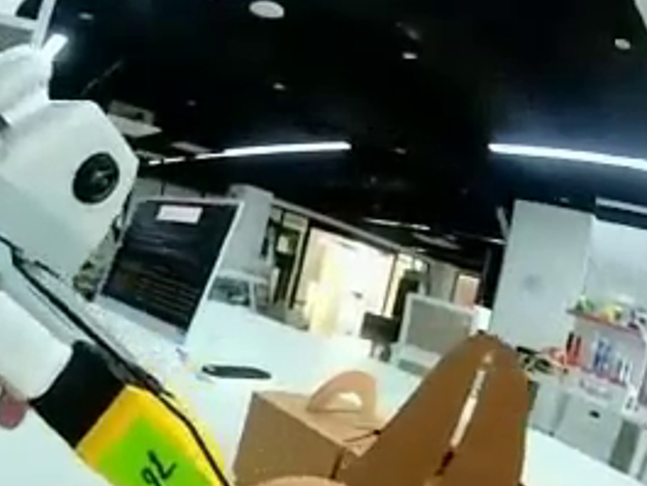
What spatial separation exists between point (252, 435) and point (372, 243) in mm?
5646

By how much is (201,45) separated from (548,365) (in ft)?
11.661

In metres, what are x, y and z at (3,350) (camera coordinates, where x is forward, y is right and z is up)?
(0.125, -0.091, -0.028)

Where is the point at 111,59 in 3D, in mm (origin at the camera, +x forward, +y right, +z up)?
(4297, -1786, 1786)

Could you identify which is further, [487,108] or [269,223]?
[269,223]

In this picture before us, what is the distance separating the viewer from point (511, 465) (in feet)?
0.514

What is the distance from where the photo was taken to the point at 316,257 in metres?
5.768

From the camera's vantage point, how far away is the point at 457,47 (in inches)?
130.05

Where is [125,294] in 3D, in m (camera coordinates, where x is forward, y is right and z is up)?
(0.911, -0.368, -0.091)

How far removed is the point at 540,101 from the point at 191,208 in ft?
11.425

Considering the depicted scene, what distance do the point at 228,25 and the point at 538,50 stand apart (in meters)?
2.183

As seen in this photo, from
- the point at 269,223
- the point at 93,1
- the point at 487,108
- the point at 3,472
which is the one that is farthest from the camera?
the point at 269,223

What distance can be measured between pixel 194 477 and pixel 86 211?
0.120 m

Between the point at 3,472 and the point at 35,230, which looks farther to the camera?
the point at 3,472

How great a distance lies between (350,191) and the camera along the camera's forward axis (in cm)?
599.9

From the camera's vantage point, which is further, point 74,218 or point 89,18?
point 89,18

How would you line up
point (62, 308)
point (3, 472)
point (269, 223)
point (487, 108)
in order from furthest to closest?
point (269, 223)
point (487, 108)
point (3, 472)
point (62, 308)

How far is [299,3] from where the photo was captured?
10.605ft

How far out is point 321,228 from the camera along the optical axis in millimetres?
5877

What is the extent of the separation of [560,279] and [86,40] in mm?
4739

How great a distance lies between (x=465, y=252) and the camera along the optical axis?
589.9 cm

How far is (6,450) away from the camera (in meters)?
0.296

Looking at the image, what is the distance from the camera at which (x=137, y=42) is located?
3.982m
